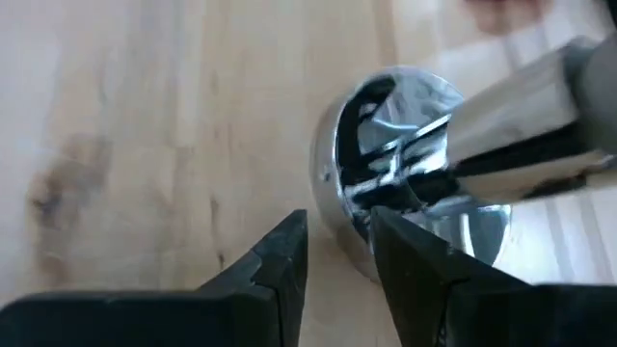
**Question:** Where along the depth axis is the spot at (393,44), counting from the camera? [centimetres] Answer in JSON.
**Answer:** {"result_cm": 16.8}

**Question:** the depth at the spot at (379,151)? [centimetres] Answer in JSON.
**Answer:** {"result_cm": 13.0}

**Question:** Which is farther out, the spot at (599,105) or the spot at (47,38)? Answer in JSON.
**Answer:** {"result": "spot at (47,38)"}

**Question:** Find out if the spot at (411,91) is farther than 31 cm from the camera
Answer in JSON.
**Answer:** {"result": false}

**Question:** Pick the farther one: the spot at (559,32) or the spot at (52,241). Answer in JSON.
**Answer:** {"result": "spot at (559,32)"}

